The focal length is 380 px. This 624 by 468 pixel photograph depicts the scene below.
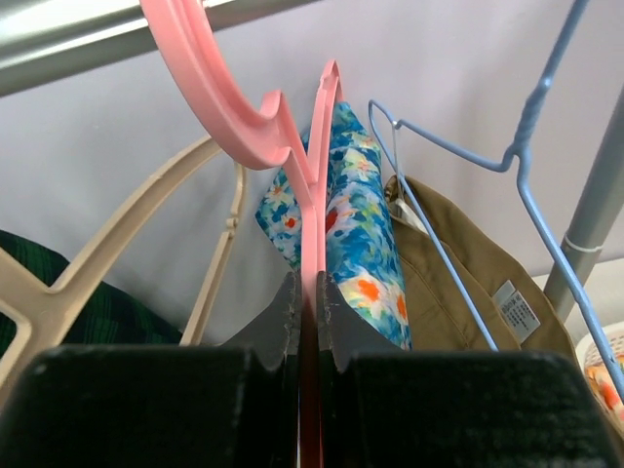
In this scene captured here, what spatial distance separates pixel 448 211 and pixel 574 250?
3.87 inches

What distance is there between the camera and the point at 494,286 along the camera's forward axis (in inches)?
11.86

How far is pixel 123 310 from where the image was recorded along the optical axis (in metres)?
0.45

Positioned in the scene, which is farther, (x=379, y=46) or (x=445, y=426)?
(x=379, y=46)

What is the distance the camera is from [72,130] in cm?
35.8

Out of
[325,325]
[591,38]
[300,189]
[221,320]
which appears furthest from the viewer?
[221,320]

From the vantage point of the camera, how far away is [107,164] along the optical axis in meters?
0.39

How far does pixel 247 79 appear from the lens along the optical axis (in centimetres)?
34.6

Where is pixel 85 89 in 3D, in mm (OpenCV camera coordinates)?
(-198, -127, 333)

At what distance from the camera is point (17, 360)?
0.463 feet

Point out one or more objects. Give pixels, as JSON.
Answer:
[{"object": "pink hanger", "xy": [235, 108]}, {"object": "blue wire hanger", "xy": [526, 166]}, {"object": "blue floral skirt", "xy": [356, 224]}]

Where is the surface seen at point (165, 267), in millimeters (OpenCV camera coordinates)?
(-195, 45, 507)

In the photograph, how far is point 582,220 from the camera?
21.9cm

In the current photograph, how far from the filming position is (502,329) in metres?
0.29

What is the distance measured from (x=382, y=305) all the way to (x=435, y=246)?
0.461 ft

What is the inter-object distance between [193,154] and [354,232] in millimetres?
108

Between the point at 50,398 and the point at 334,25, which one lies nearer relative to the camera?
the point at 50,398

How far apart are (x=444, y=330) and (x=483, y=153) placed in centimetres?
21.8
